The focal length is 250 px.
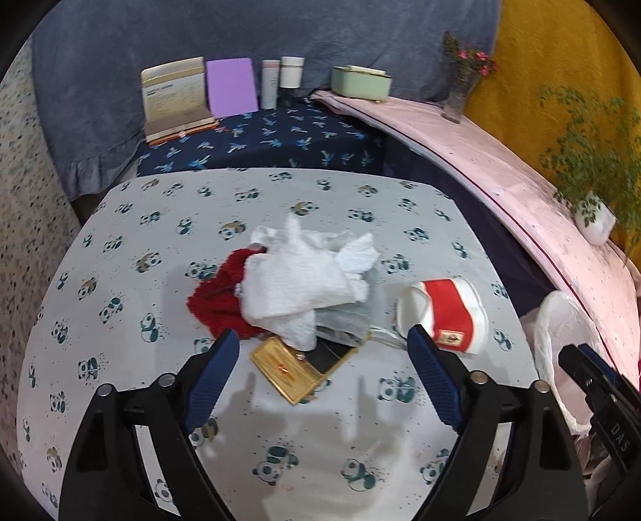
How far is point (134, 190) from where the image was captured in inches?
13.55

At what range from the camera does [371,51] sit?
0.712 meters

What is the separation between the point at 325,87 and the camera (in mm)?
802

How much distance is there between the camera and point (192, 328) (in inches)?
8.06

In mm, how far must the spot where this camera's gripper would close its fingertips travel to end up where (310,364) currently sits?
75

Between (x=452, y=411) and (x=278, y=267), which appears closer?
(x=452, y=411)

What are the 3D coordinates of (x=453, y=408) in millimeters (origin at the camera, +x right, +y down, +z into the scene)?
(43, 49, 62)

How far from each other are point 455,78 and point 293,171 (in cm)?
97.3

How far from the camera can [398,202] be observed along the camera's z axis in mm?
378

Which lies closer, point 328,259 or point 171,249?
point 328,259

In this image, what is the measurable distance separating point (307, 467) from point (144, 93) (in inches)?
36.01

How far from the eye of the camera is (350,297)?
192mm

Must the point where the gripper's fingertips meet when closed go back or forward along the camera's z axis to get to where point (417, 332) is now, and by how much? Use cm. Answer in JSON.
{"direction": "back", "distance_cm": 2.8}

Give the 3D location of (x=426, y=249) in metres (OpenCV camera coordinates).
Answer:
(0.141, -0.014, 0.311)

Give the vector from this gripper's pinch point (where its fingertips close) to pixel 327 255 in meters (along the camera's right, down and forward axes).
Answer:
(0.005, -0.038, 0.060)

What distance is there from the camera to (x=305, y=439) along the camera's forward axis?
0.156 meters

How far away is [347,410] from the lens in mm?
176

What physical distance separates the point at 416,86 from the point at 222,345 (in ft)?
4.185

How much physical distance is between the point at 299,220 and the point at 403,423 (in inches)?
10.33

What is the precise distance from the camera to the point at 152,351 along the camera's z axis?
0.593 feet

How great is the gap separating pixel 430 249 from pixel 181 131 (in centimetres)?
68.3

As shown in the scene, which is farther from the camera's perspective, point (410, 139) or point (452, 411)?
point (410, 139)

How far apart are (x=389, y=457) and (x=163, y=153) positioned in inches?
27.87

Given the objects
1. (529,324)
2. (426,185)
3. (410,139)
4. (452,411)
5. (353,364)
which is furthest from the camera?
(410,139)

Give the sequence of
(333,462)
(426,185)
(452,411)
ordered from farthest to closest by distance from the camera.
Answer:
(426,185) > (333,462) > (452,411)

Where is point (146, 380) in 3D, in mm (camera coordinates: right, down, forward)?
(-159, 109, 161)

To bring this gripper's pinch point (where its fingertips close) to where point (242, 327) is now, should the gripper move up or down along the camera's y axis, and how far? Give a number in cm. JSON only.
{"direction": "down", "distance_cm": 2.3}
